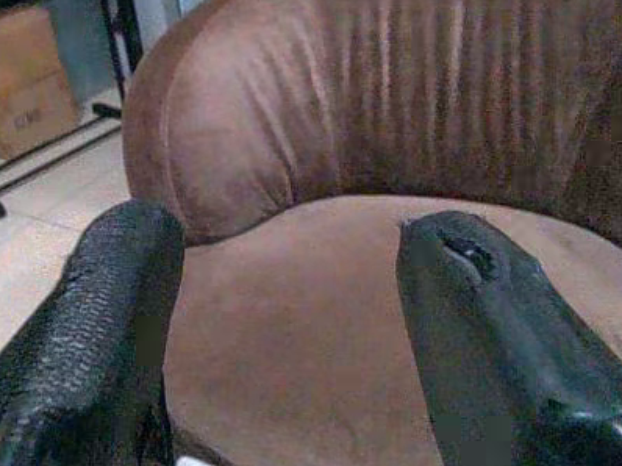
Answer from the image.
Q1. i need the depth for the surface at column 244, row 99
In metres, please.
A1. About 0.892 m.

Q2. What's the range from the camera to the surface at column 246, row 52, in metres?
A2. I'd say 0.892 m.

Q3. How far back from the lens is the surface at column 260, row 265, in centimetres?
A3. Around 83.4 cm.

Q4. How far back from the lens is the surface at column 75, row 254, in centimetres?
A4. It's roughly 8.1 cm from the lens.

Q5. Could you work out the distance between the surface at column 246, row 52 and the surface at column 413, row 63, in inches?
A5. Roughly 9.5 in in a straight line.

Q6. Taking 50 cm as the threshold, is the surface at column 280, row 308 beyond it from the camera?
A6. yes

